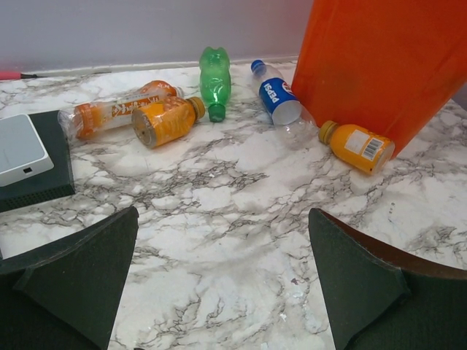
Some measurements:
The left/right displacement of the orange-labelled bottle at [362, 149] relative to the tool tip is 20.9 centimeters right.
The left/right displacement of the orange bottle at [161, 122] relative to the tool tip is 10.5 centimeters left.
The left/right displacement of the blue-labelled bottle at [290, 117] relative to the tool tip is 10.7 centimeters right.
